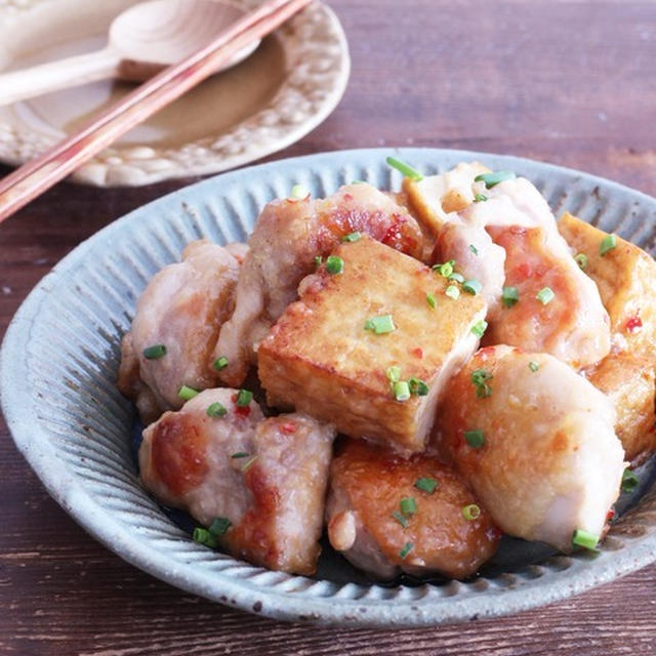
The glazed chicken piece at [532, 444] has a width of 3.7cm.
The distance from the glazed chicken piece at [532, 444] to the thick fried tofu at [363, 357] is 4.5cm.
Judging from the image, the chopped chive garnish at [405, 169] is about 1.2cm long.
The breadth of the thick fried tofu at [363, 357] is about 5.2cm.
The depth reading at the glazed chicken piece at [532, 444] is 33.2cm.
